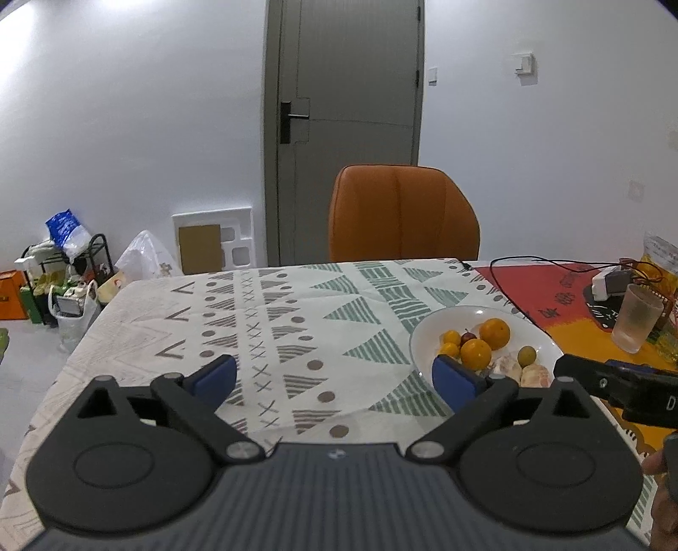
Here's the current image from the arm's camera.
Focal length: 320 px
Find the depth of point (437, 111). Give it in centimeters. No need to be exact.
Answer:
144 cm
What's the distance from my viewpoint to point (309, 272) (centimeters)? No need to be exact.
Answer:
56 cm
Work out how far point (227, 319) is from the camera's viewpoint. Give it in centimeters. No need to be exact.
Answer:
43 cm
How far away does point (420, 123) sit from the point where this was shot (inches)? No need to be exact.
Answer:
64 in
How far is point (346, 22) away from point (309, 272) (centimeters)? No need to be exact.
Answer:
158 cm
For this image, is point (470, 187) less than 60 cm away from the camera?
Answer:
No
